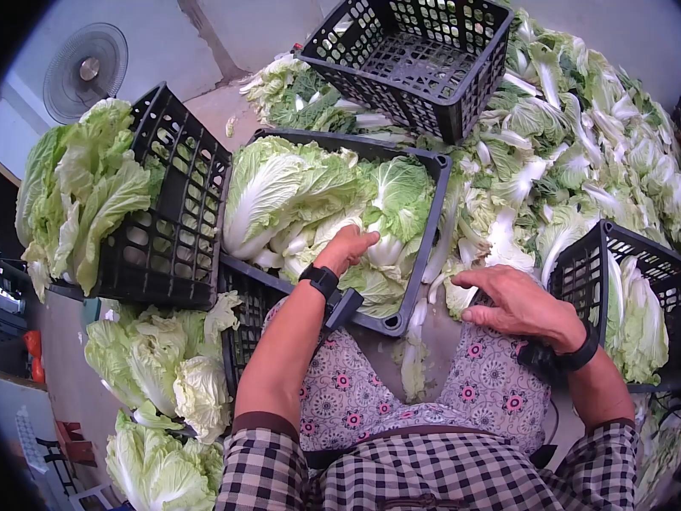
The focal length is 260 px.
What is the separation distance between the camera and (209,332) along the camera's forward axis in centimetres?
45.8

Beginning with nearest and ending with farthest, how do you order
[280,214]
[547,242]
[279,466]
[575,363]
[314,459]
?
[279,466] < [575,363] < [314,459] < [280,214] < [547,242]

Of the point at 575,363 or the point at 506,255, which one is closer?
the point at 575,363

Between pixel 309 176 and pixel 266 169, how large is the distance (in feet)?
0.270

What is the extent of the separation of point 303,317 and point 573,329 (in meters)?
0.307

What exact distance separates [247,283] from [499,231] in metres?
0.651

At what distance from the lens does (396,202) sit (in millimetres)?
478

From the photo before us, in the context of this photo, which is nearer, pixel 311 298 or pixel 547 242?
pixel 311 298

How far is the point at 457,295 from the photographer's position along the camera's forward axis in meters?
0.588

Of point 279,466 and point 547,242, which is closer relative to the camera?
point 279,466

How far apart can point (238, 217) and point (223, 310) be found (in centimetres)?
17.7

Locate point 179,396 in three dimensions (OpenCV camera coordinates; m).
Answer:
(-0.279, 0.232, 0.334)

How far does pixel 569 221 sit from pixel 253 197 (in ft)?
2.683

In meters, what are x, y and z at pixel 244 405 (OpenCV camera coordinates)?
(-0.098, 0.146, 0.215)

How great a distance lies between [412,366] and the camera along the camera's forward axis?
0.586 meters

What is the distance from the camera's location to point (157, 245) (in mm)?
343

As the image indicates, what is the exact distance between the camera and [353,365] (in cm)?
39.0

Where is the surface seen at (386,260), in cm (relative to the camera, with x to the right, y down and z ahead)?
(9.0, 0.9, 50.4)

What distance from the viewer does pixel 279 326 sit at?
279mm

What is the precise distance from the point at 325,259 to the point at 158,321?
0.313 metres

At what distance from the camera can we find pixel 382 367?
609mm

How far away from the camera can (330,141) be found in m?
0.537

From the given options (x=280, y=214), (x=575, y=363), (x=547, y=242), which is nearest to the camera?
(x=575, y=363)
